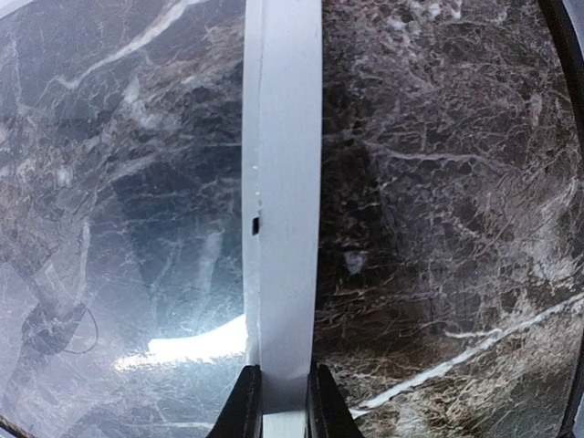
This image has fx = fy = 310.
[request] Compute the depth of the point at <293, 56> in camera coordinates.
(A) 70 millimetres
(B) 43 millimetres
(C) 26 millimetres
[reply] (A) 70 millimetres
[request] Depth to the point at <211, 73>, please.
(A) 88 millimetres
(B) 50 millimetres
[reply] (A) 88 millimetres
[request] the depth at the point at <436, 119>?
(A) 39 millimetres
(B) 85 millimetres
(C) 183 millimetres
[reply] (B) 85 millimetres
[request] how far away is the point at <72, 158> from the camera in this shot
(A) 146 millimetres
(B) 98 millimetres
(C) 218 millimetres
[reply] (B) 98 millimetres
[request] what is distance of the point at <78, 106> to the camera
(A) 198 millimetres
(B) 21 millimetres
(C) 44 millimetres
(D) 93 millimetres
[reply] (D) 93 millimetres
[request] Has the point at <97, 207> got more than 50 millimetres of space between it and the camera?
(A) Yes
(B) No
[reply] (A) Yes
